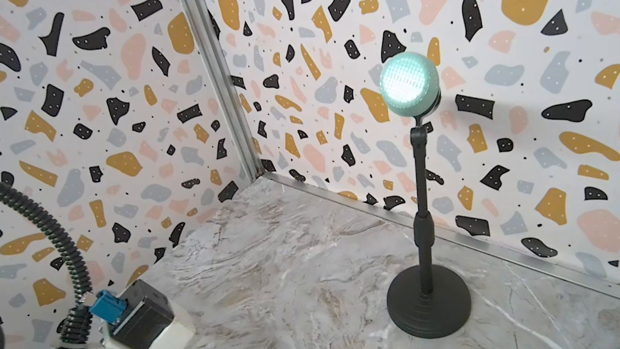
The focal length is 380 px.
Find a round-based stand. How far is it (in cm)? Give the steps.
Location: (428, 316)
Endpoints: (387, 301), (470, 301)
Apparent size = 470 - 387 = 83 px
Actual size ≈ 11.2 cm
Depth = focal length · actual size / apparent size = 380 · 11.2 / 83 = 51.3 cm
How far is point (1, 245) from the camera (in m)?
0.62
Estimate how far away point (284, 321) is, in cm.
57.9
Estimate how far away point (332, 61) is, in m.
0.62
